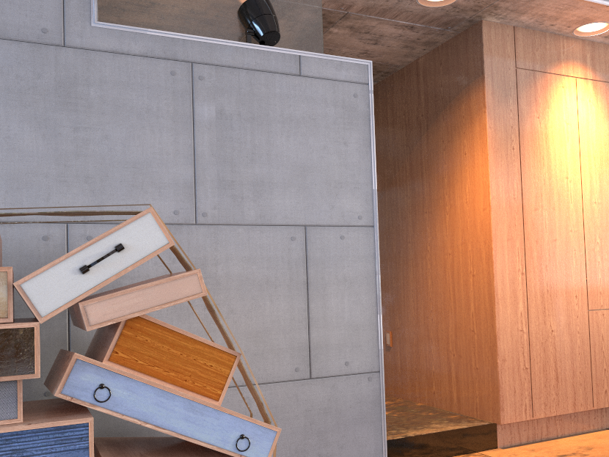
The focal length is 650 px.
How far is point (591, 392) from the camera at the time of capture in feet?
13.8

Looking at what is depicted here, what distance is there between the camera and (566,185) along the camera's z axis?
4.29 meters

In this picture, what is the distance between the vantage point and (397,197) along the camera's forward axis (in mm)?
5060

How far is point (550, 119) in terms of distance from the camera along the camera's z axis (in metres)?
4.29

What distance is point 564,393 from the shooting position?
4.12 meters

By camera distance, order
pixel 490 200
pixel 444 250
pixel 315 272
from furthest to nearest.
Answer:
1. pixel 444 250
2. pixel 490 200
3. pixel 315 272

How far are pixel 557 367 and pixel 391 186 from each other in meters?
1.88

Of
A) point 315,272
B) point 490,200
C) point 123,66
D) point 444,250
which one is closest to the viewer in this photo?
point 123,66

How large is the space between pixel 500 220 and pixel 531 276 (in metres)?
0.43

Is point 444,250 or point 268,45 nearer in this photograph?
point 268,45

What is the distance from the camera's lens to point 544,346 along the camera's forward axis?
409 centimetres

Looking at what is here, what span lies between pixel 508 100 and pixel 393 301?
70.7 inches

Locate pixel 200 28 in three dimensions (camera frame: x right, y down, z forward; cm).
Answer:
(-46, -89, 299)

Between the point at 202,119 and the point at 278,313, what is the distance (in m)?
0.90

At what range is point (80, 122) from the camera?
265 centimetres

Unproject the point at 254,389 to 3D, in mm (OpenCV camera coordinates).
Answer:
(-169, 545, 2189)

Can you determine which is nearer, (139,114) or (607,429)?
(139,114)

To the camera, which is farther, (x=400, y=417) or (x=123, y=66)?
(x=400, y=417)

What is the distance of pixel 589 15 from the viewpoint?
409 centimetres

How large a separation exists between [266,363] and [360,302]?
0.54 meters

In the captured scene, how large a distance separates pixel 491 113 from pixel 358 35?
103 centimetres

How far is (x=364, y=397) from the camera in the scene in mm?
3012

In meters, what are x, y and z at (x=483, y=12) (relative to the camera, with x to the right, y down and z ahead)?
(1.11, -1.34, 4.02)
